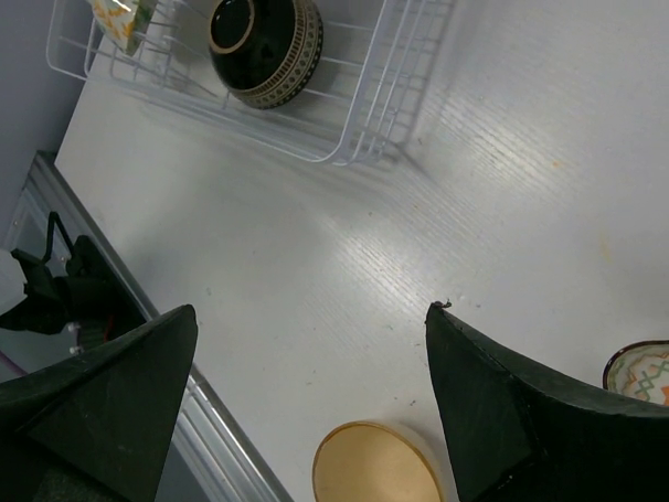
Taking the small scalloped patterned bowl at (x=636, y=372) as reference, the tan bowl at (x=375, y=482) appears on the left side in the photo.
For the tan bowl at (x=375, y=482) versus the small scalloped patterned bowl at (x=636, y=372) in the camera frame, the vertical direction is down.
